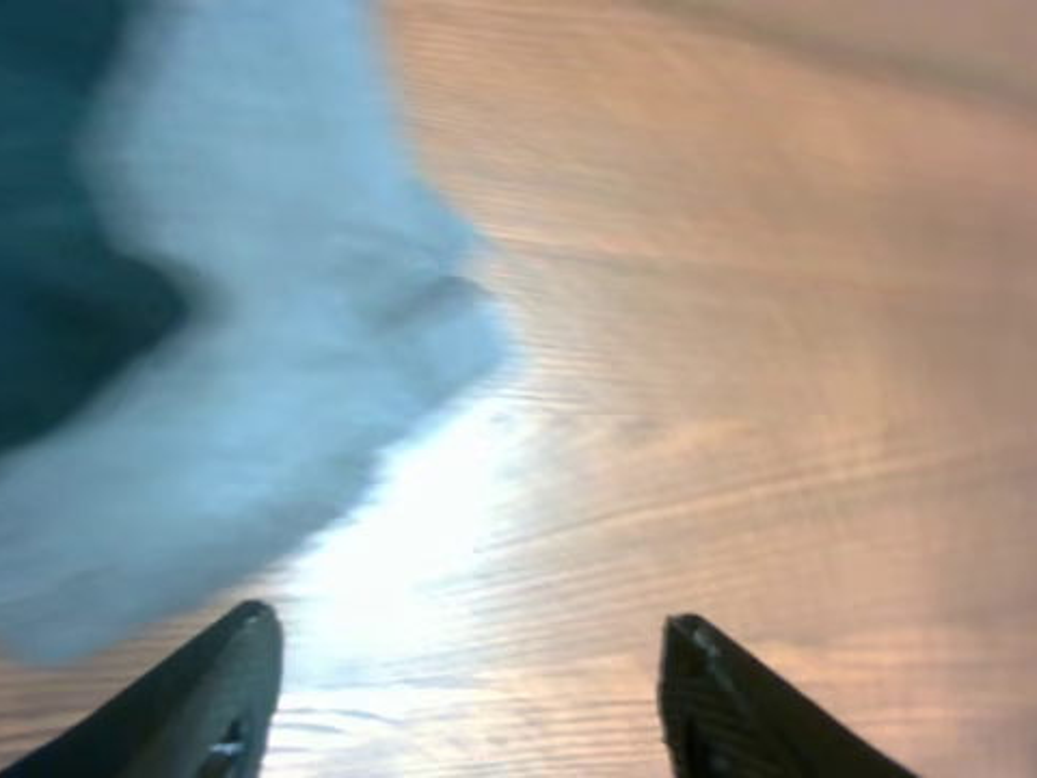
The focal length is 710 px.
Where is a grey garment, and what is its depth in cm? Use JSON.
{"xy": [249, 163], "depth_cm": 22.6}
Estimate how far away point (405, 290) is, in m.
0.254
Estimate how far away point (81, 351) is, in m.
0.181
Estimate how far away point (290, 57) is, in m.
0.238
